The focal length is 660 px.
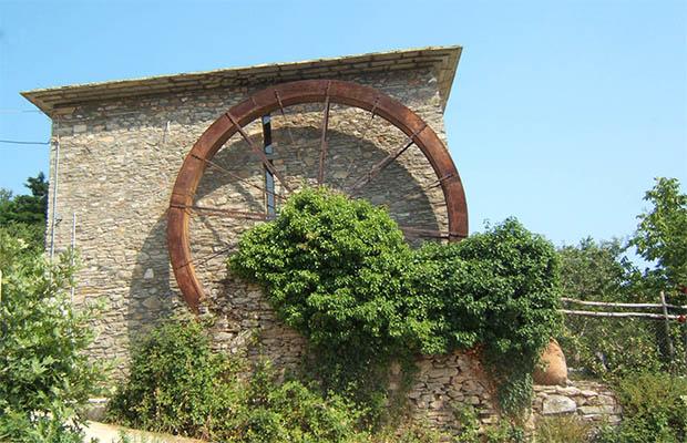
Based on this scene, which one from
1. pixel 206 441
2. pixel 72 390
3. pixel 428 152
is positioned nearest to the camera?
pixel 72 390

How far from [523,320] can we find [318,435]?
2791mm

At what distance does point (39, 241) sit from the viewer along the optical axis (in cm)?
1758

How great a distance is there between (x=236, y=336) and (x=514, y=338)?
11.8 feet

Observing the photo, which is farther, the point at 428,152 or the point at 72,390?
the point at 428,152

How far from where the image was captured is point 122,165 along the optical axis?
35.3ft

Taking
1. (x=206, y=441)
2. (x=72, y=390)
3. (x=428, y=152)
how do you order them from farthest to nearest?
(x=428, y=152) > (x=206, y=441) > (x=72, y=390)

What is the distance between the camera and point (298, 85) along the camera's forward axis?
1022 cm

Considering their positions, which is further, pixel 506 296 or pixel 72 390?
pixel 506 296

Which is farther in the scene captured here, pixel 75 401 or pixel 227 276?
pixel 227 276

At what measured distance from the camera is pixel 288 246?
8.74 metres

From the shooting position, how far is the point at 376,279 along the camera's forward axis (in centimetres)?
823

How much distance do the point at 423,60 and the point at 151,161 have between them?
184 inches

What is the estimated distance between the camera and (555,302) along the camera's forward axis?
8.05 meters

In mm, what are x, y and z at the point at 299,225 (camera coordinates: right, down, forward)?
(-576, 51, 8680)

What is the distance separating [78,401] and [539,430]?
17.4ft

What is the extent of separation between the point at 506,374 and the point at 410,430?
4.43 feet

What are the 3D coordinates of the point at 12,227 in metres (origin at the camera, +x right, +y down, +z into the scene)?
(-8.89, 0.16, 17.73)

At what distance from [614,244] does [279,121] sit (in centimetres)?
761

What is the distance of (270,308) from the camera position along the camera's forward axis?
8844mm

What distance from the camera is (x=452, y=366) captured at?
324 inches

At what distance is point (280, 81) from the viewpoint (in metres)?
10.7

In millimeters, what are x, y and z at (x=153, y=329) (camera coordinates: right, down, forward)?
(-2580, 1467, 8961)
